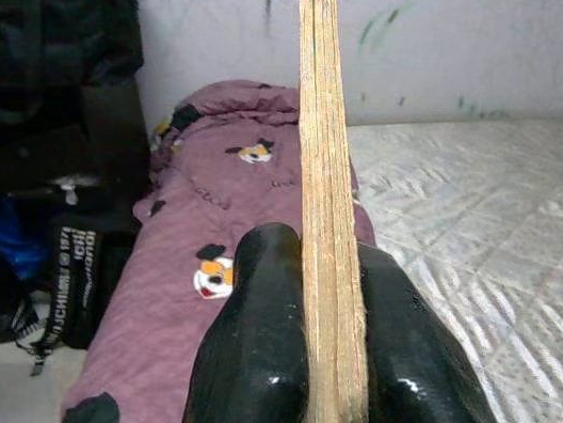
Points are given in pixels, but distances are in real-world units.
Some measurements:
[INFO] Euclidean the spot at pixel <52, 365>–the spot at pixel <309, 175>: 1239 millimeters.
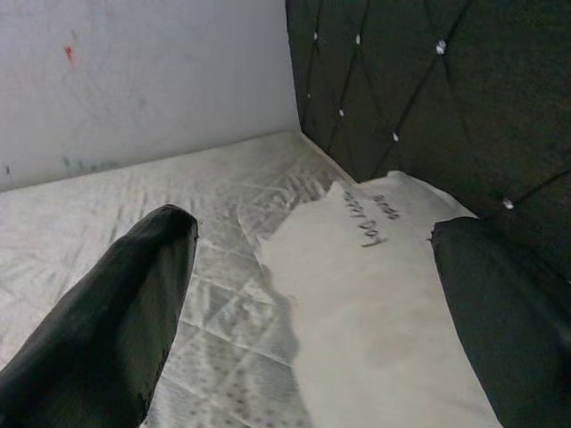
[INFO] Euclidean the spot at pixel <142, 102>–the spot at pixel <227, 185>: 480 millimeters.
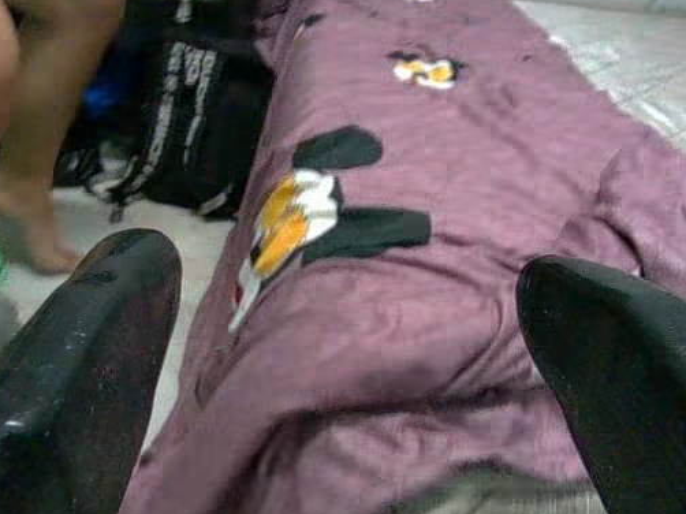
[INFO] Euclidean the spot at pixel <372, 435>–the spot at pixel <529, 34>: 914 millimeters.
